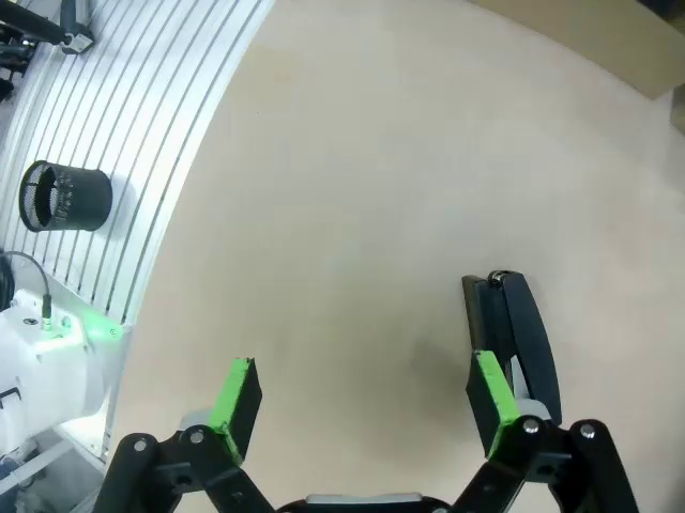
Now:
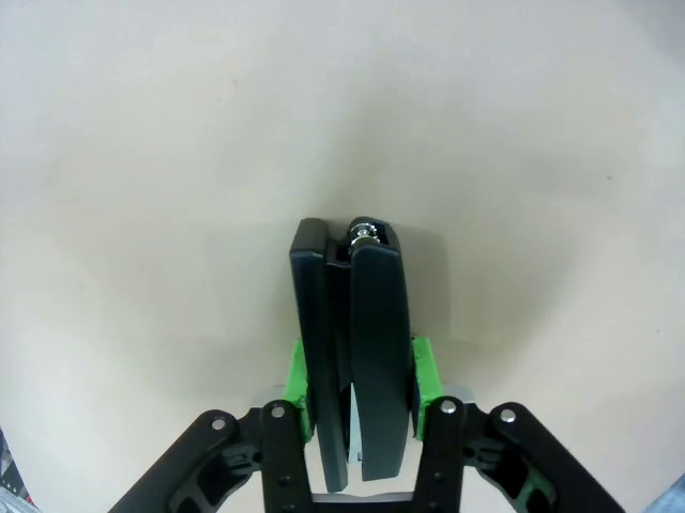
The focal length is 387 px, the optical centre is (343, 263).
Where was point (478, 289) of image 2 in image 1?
[548, 311]
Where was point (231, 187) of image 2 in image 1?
[414, 252]
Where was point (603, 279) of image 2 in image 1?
[617, 302]
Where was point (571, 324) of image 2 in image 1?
[603, 333]
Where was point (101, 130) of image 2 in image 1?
[326, 212]
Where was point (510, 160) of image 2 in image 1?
[558, 236]
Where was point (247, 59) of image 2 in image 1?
[426, 181]
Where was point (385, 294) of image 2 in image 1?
[509, 300]
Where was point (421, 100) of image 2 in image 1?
[513, 207]
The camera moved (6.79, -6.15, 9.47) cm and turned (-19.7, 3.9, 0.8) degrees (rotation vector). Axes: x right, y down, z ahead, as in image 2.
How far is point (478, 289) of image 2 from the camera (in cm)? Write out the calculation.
In image 1: (548, 311)
Lens distortion: too large to triangulate
Depth ~ 14.3 cm
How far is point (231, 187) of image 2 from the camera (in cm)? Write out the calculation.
In image 1: (414, 252)
Lens distortion: small
With the camera's turn undone = (414, 252) rotated by (19.7, -3.9, -0.8) degrees = (390, 112)
Shift in x = 390 - 231 = 159 px
Pixels from centre = 390 - 343 = 47 px
Depth = (focal length * move right - pixels from centre * move ahead) / shift = (387 * 6.79 - 47 * 9.47) / 159 = (2627.73 - 445.09) / 159 = 2182.64 / 159 = 13.7 cm
